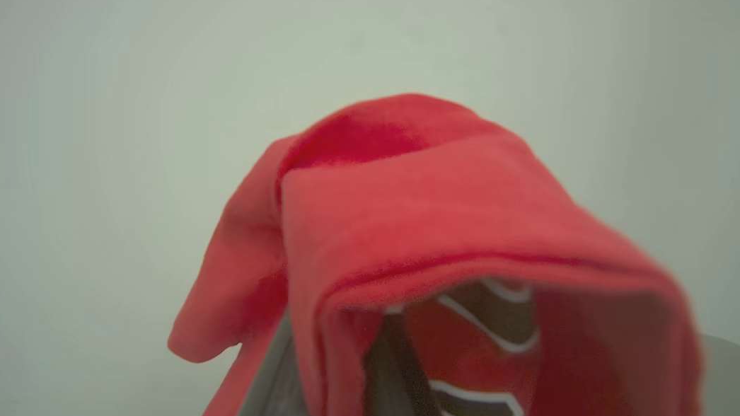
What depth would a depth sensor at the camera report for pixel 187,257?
It's 51.4 cm away.
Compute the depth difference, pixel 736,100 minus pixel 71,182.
Depth difference is 17.8 cm.
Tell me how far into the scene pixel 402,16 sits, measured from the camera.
Roughly 51.5 cm.
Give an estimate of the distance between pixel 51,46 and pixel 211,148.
roughly 22.6 cm
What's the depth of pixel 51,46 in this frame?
Roughly 42.7 cm from the viewpoint.
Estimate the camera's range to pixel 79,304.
It's about 48.9 cm away.
